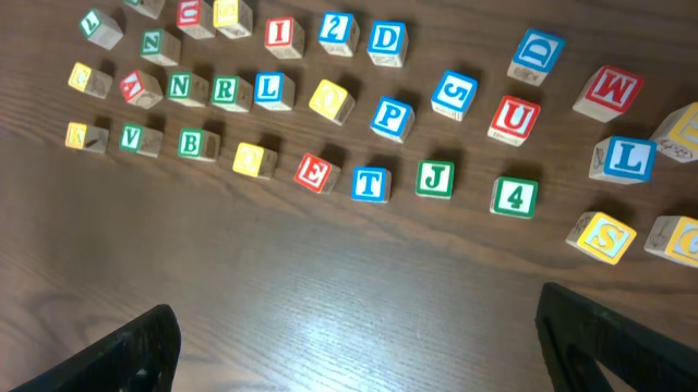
Compared with the jaws, is the small wooden cube @ (602, 235) on the left or the right?
=> right
Compute the distance from the fingertips to the yellow block @ (328, 98).
=> 270 mm
In the left-right direction, how far is the yellow cube @ (255, 158) from the fingers?
=> 91 mm to the left
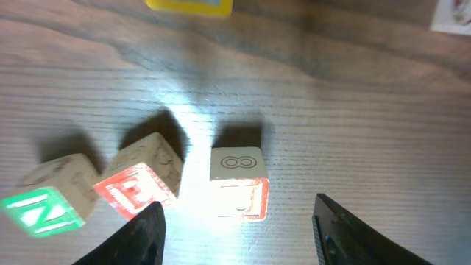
Compared with the jaws, is the small wooden cube @ (49, 205) on the left or the right?
=> left
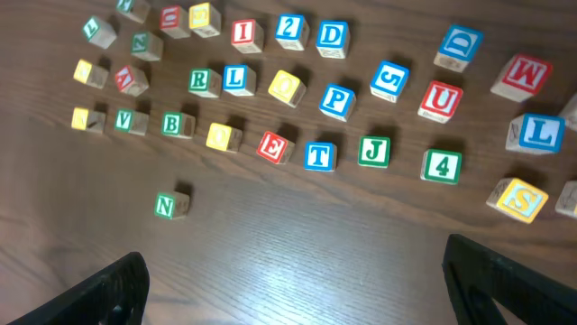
Compared with the jaws, is the small wooden cube @ (516, 199) on the left or the right?
=> right
